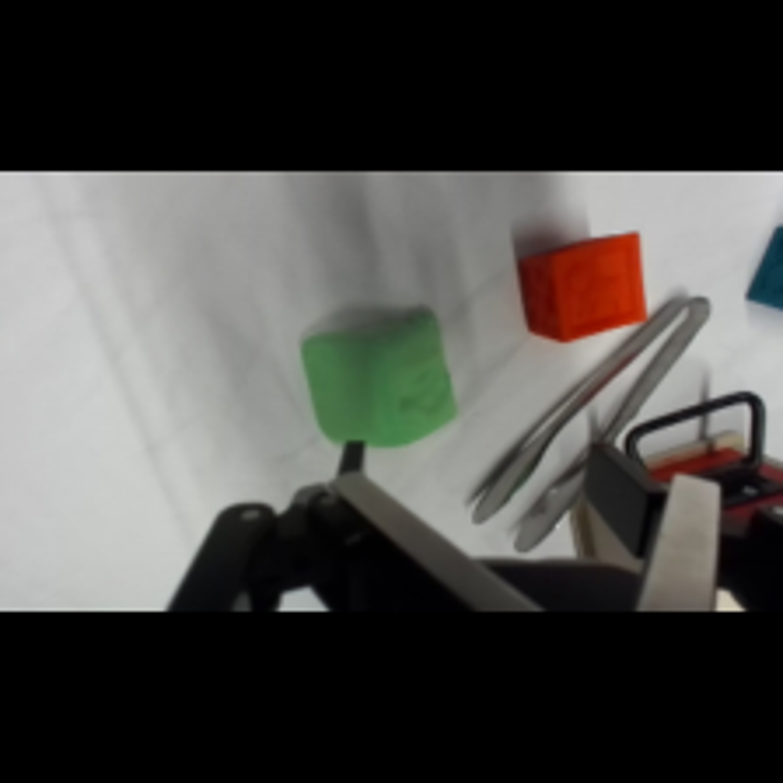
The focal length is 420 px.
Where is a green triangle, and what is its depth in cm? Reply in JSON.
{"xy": [379, 375], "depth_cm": 26.0}
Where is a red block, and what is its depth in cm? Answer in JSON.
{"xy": [582, 284], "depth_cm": 26.0}
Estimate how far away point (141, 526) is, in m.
0.320
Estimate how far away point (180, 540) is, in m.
0.326
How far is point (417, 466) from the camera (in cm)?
33.2
